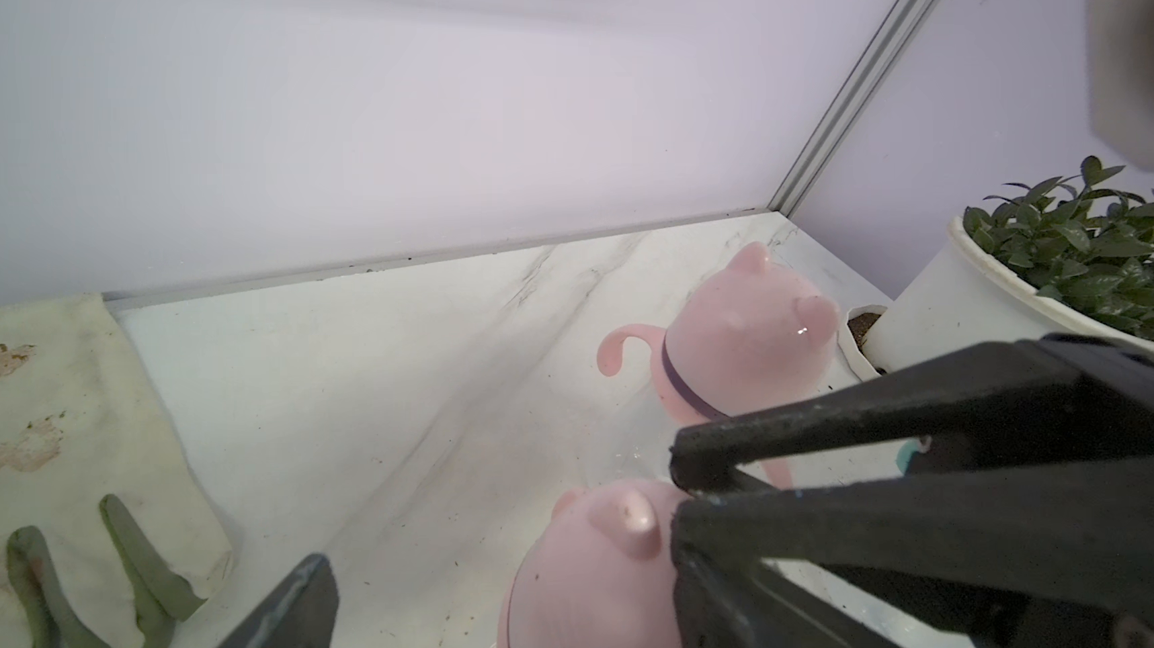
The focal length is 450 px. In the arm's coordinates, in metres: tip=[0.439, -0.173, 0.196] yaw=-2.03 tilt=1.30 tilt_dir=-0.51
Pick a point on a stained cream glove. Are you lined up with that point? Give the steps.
Stained cream glove: at (47, 518)
Spot straight below the gripper: below the image
Error right in the image ≈ -0.215 m
Error up in the image ≈ 0.073 m
Image right, in the arm's axes = (cos(yaw), sin(yaw)) = (cos(-2.03), sin(-2.03)) = (-0.443, -0.896)
Image up, in the arm's axes = (-sin(yaw), cos(yaw)) = (0.896, -0.443)
Move = error right · image right + error up · image up = -0.215 · (-0.443, -0.896) + 0.073 · (0.896, -0.443) = (0.161, 0.160) m
New position = tip + move = (0.439, -0.173) + (0.161, 0.160) = (0.600, -0.013) m
Length of the move = √(0.161² + 0.160²) = 0.227 m
Lined up (within 0.02 m)? 0.227 ≥ 0.02, so no
